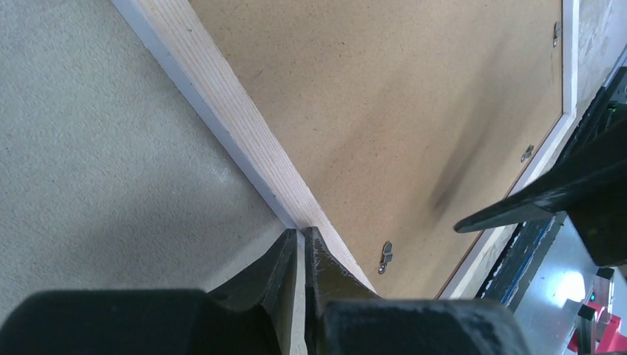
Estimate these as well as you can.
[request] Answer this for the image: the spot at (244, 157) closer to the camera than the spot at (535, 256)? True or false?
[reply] true
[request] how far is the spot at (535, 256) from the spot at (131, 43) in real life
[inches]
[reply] 19.7 inches
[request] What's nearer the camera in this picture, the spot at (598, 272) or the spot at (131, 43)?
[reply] the spot at (131, 43)
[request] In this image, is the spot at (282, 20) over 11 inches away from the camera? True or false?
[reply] false
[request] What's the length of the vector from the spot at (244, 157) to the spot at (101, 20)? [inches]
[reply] 2.5 inches
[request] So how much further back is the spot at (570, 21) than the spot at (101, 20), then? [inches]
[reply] 7.9 inches
